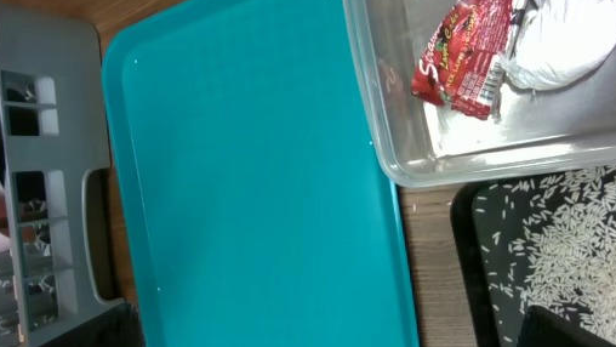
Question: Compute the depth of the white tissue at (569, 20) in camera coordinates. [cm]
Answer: 21.8 cm

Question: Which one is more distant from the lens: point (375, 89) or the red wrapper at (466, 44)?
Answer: the red wrapper at (466, 44)

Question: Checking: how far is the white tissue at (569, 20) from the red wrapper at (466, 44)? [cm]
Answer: 6.1 cm

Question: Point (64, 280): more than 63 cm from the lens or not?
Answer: no

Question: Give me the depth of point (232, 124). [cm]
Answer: 38.6 cm

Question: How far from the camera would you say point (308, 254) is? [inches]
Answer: 14.0 in

